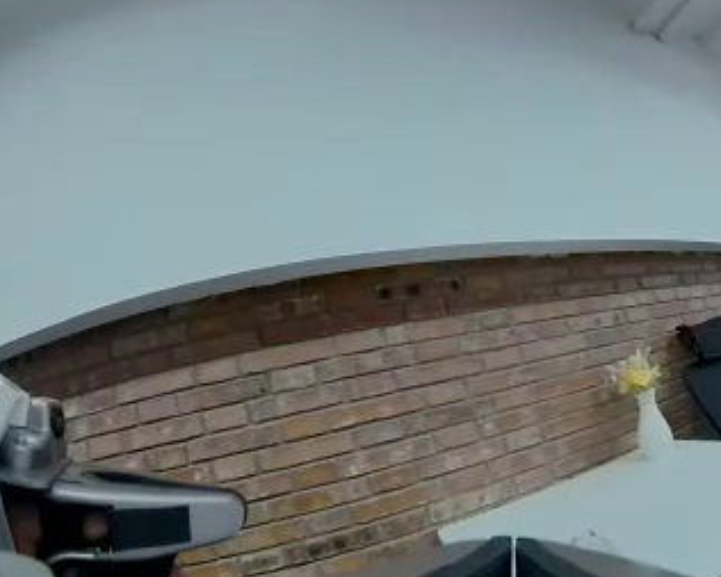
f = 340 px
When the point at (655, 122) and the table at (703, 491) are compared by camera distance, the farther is the point at (655, 122).
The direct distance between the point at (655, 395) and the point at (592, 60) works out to 143.4 centimeters.
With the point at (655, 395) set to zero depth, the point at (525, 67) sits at 31.8 centimeters.
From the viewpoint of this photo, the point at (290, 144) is 95.9 centimeters away.
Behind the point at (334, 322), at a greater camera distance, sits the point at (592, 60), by 25.9 centimeters.
